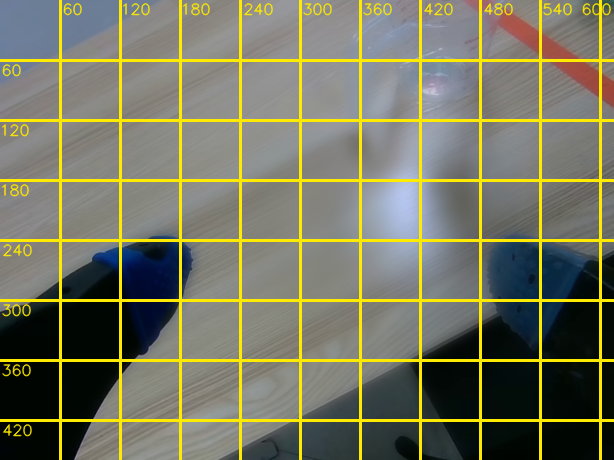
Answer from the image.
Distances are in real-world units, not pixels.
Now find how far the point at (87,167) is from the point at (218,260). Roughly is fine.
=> 217 mm.
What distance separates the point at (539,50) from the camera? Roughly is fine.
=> 339 mm.
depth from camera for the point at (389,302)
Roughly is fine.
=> 268 mm.
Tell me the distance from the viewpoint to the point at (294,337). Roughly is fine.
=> 273 mm.
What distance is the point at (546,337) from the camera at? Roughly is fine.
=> 85 mm.
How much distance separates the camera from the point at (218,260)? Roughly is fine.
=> 318 mm.
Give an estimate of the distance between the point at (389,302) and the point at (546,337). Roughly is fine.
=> 184 mm.
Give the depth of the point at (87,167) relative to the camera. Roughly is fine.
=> 413 mm.
